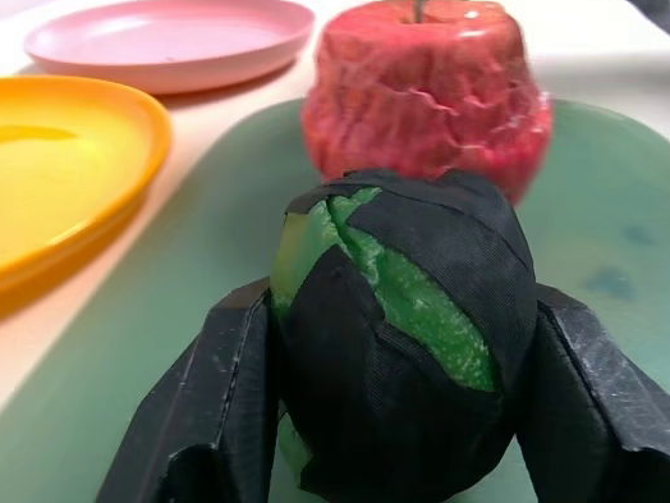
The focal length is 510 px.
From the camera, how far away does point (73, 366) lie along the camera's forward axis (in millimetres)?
133

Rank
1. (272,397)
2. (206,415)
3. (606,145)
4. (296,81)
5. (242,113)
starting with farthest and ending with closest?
(296,81), (242,113), (606,145), (272,397), (206,415)

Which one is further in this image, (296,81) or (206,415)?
(296,81)

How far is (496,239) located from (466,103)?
0.211 ft

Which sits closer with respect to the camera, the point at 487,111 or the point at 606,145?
the point at 487,111

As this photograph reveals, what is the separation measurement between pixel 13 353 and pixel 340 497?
10.7 cm

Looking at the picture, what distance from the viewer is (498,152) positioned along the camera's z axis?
0.444ft

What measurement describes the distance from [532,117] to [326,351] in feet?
0.336

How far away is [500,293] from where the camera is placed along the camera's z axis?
0.235 feet

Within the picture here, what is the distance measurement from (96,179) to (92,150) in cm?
3.0

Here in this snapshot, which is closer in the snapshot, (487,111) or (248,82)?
(487,111)

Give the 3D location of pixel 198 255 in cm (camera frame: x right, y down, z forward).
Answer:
(-4.6, 0.1, 17.0)

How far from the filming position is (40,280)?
0.163 meters

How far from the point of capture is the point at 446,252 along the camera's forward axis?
0.072 meters

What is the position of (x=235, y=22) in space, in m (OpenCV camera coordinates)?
(-0.080, -0.186, 0.406)

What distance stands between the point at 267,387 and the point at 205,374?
1.6cm

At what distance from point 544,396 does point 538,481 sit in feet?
0.046

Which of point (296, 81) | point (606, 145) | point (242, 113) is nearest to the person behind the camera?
point (606, 145)

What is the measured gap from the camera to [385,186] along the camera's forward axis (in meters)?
0.085

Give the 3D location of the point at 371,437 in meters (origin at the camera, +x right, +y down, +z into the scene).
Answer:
(0.005, 0.026, 0.069)

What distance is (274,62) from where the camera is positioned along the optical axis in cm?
30.9

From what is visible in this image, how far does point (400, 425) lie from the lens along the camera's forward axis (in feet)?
0.223

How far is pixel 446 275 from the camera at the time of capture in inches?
2.74
